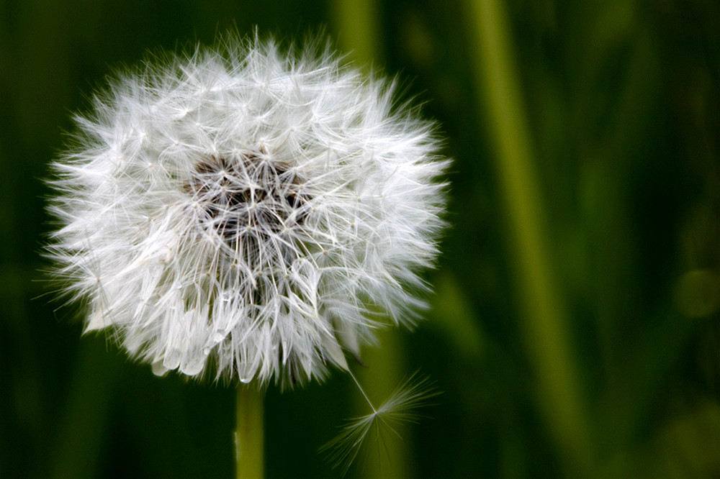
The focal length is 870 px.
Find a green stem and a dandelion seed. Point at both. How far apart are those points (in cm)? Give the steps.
Green stem: at (249, 434), depth ≈ 8.3 cm
Dandelion seed: at (379, 420), depth ≈ 10.3 cm
Difference in the image plane ≈ 1.3 cm
Depth difference = 10.3 − 8.3 = 2.0 cm
Straight-line distance = √(difference in the image plane² + depth difference²) = √(1.3² + 2.0²) = 2.4 cm
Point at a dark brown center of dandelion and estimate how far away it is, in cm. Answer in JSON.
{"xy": [247, 198], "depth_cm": 9.7}
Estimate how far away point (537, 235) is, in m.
0.126
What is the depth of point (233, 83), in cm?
10.4
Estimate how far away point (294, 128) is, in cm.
10.1
